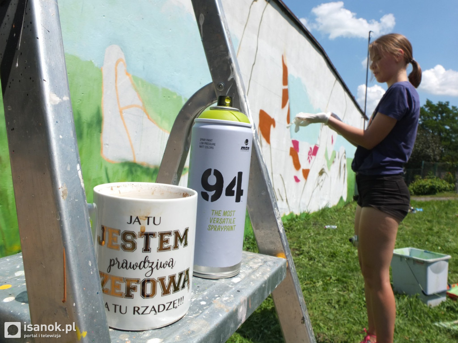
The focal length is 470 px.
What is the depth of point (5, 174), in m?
0.714
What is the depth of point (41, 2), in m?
0.341
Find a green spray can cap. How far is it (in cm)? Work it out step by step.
Position in the image: (224, 111)
Edge pixels: (202, 112), (248, 117)
Apparent size = sqrt((248 - 202)^2 + (117 - 112)^2) = 46 px
Physical size ≈ 4.8 cm
Depth = focal length * physical size / apparent size = 470 * 4.8 / 46 = 49.0 cm
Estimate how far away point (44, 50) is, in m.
0.339
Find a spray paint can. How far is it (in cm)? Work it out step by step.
Position in the image: (219, 187)
Edge pixels: (216, 278), (222, 95)
Apparent size = sqrt((222 - 216)^2 + (278 - 95)^2) = 183 px
Physical size ≈ 19.2 cm
Depth = focal length * physical size / apparent size = 470 * 19.2 / 183 = 49.3 cm
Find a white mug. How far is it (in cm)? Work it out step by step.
Position in the image: (145, 252)
Edge pixels: (143, 183), (146, 328)
Apparent size = sqrt((146 - 143)^2 + (328 - 183)^2) = 145 px
Physical size ≈ 12.5 cm
Depth = focal length * physical size / apparent size = 470 * 12.5 / 145 = 40.5 cm
